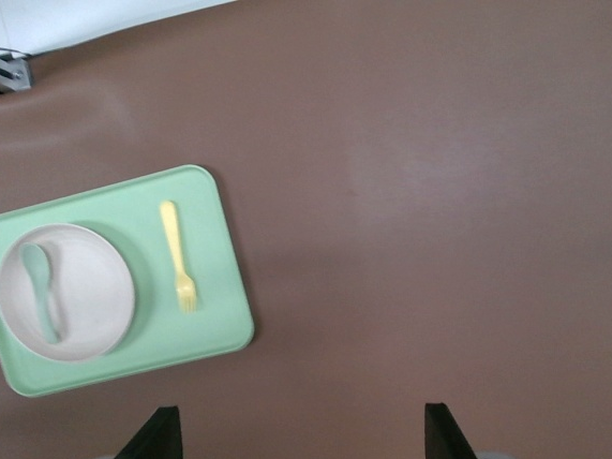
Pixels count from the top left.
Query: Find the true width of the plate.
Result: 19.2 cm
